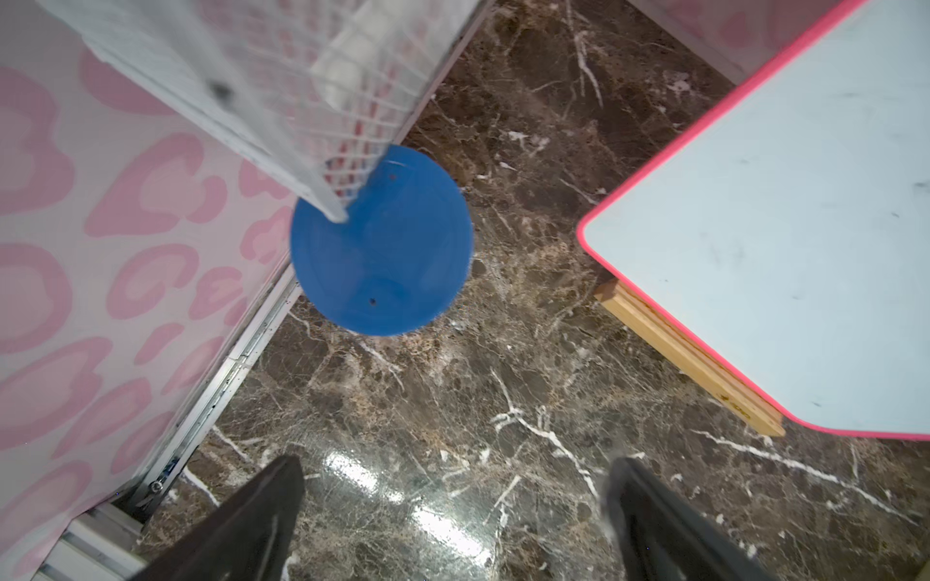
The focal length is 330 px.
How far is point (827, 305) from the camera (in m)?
0.201
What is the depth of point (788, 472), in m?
0.343
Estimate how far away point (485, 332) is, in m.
0.325
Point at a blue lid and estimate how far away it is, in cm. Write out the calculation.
Position in the image: (382, 267)
Endpoints: (306, 295), (464, 201)
Span in pixels = sqrt((464 - 306)^2 + (295 - 201)^2) = 184 px
Physical span: about 6.4 cm
Depth = focal length * physical span / span in pixels = 330 * 6.4 / 184 = 11.5 cm
